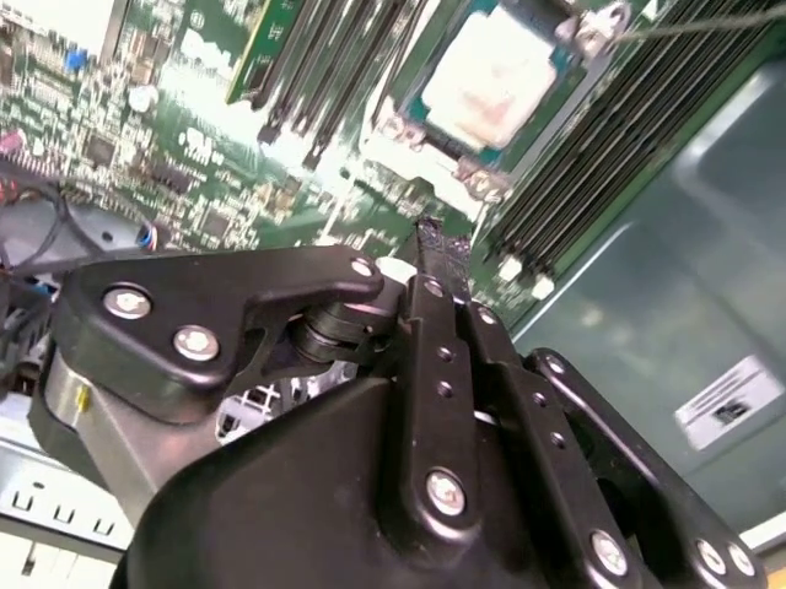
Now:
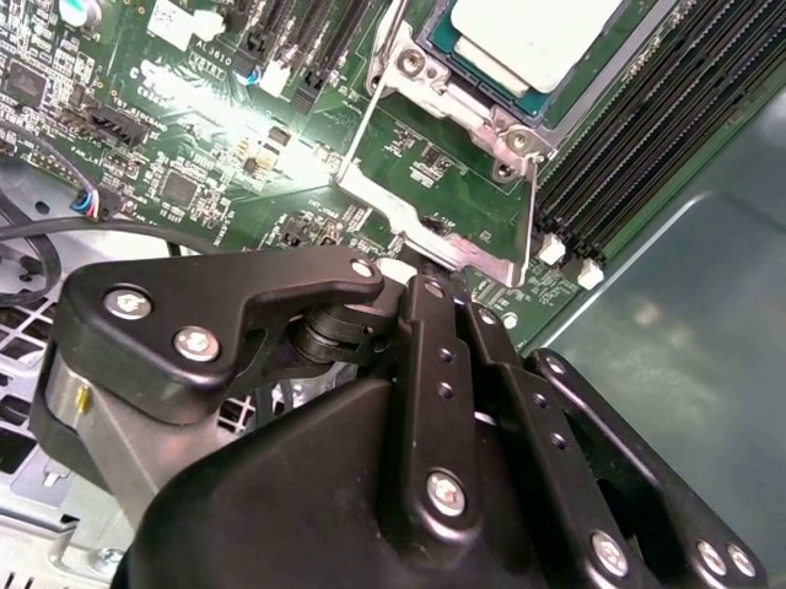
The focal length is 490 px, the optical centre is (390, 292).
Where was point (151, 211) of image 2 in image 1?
[194, 240]
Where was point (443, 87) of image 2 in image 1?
[419, 146]
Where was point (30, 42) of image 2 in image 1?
[104, 119]
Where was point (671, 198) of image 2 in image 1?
[608, 224]
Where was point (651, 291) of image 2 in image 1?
[596, 300]
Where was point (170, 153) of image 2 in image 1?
[208, 197]
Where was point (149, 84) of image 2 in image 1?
[192, 147]
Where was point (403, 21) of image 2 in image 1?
[387, 97]
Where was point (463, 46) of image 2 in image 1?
[433, 116]
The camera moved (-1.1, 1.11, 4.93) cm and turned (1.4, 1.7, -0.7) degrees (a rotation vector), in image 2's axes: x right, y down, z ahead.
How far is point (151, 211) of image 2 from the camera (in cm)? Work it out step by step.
Same point in image 1: (194, 240)
Lens distortion: small
With the camera's turn undone = (194, 240) rotated by (-1.4, -1.7, 0.7) degrees = (178, 249)
Disparity in y = 249 - 211 = 38 px
Pixels from centre = 249 - 292 = -43 px
Depth = (focal length * move down - pixels from centre * move ahead) / disparity = (490 * 1.11 - (-43) * 4.93) / 38 = (543.9 - (-211.99)) / 38 = 755.89 / 38 = 19.9 cm
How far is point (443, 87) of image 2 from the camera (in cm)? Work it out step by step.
Same point in image 1: (419, 146)
Lens distortion: small
With the camera's turn undone = (419, 146) rotated by (-1.4, -1.7, 0.7) degrees = (406, 159)
Disparity in y = 159 - 87 = 72 px
Pixels from centre = 159 - 292 = -133 px
Depth = (focal length * move down - pixels from centre * move ahead) / disparity = (490 * 1.11 - (-133) * 4.93) / 72 = (543.9 - (-655.69)) / 72 = 1199.59 / 72 = 16.7 cm
